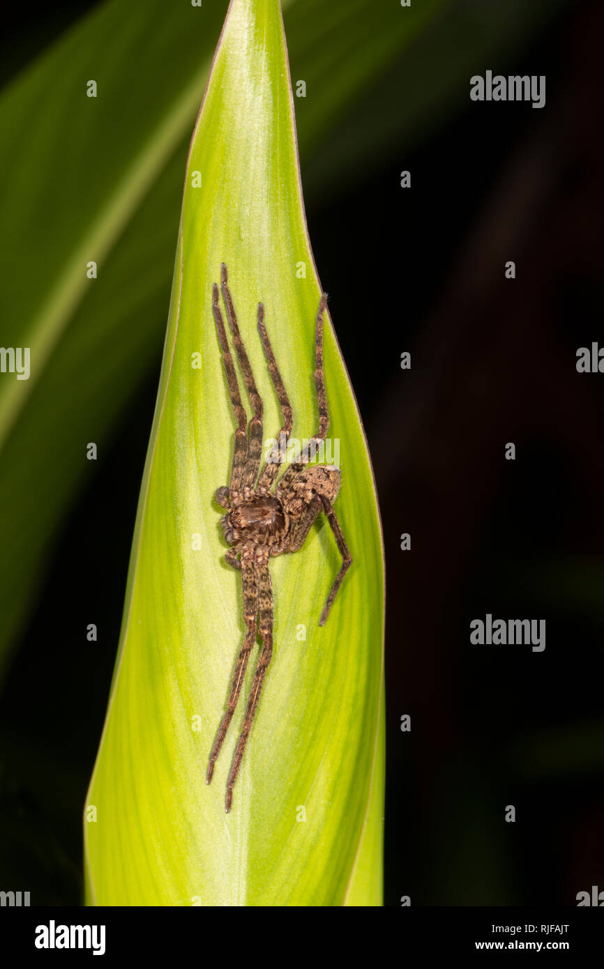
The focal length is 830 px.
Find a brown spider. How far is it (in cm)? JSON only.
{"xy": [268, 511], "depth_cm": 13.2}
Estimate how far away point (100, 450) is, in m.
0.171
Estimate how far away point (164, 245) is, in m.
0.151
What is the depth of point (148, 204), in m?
0.149
